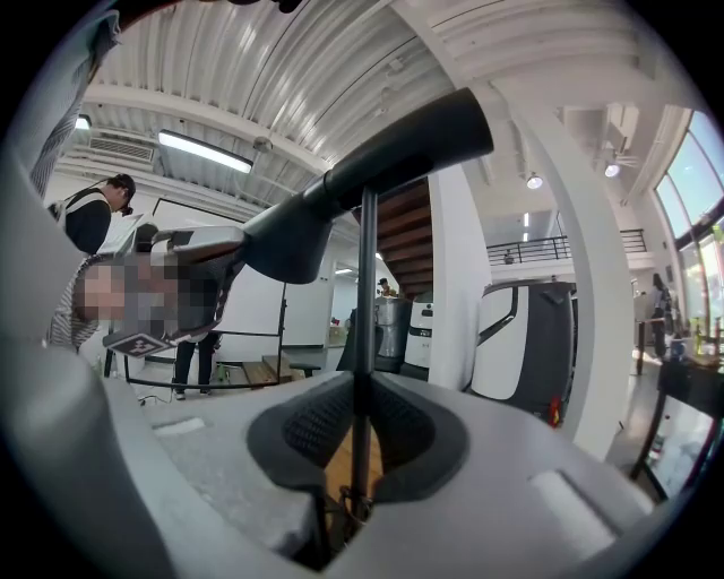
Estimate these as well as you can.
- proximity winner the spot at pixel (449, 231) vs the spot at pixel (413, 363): the spot at pixel (449, 231)
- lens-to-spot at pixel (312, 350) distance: 11.4 ft
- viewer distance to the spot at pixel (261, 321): 8.4 ft
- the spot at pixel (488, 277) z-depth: 9.8 ft
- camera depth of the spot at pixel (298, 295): 11.0 ft
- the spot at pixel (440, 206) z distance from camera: 3.7 ft
